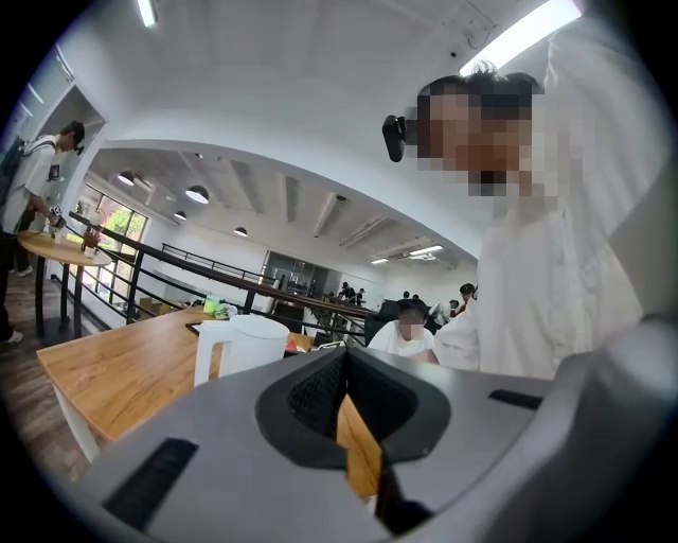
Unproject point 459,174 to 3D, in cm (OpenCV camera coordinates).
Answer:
(201.0, -164.6, 211.6)

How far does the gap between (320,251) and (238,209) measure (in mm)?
3952

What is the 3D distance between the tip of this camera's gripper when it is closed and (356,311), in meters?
1.413

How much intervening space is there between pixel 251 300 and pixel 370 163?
191.6cm

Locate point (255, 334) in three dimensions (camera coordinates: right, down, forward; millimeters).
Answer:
(-163, 122, 272)

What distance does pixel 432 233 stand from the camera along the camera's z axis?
192.9 cm

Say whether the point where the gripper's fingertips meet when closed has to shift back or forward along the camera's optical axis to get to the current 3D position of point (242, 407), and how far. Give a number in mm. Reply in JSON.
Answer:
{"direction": "back", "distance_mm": 61}

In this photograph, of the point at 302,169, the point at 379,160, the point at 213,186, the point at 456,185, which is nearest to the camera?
the point at 302,169

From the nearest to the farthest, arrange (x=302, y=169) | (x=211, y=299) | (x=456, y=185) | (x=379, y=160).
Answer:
(x=211, y=299) → (x=302, y=169) → (x=379, y=160) → (x=456, y=185)

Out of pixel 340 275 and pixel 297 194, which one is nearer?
pixel 297 194

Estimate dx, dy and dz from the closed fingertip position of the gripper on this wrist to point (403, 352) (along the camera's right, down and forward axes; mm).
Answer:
(417, 509, 880)

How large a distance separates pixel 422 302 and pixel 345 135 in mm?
2015

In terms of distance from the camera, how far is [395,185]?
5.698 feet

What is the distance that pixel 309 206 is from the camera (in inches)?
204.19

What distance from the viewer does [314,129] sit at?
1.478m

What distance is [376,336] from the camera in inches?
41.56

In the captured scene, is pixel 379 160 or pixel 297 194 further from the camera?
pixel 297 194

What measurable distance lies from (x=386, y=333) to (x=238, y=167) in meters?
5.082

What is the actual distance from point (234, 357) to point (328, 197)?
4.799 m

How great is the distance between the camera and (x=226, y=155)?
1279 mm

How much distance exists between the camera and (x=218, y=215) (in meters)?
5.591

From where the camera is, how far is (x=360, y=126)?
1.662 m

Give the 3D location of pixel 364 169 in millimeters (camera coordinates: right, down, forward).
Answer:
(269, -1154, 1624)

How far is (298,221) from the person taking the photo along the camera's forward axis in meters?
6.443

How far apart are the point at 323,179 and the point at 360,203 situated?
50.0 centimetres

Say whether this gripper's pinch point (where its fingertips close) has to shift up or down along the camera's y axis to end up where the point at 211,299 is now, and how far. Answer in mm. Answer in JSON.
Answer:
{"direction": "down", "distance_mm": 123}

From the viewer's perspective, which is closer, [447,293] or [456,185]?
[456,185]
